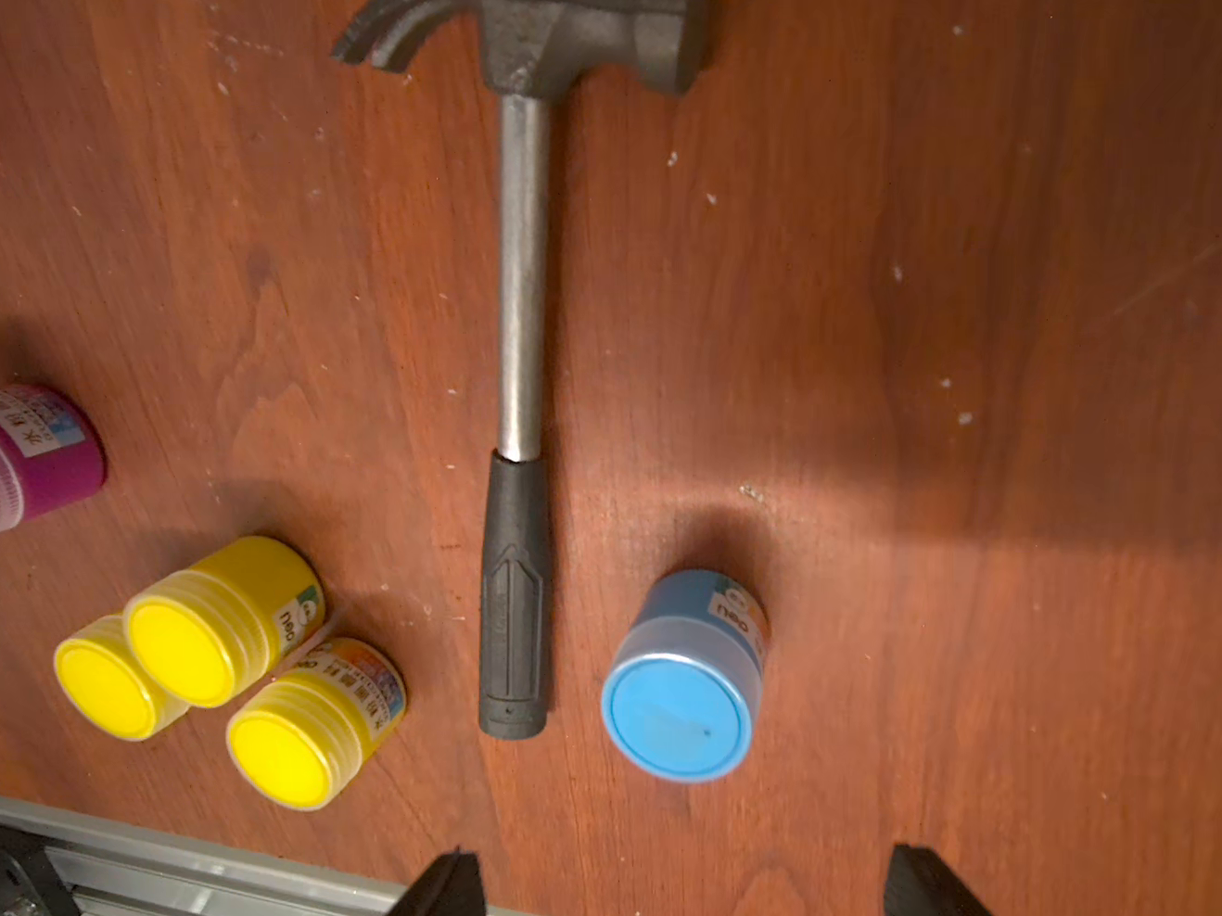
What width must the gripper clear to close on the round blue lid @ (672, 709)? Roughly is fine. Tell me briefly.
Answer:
Just about 3 cm.
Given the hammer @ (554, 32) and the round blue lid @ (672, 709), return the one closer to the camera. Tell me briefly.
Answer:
The hammer is nearer.
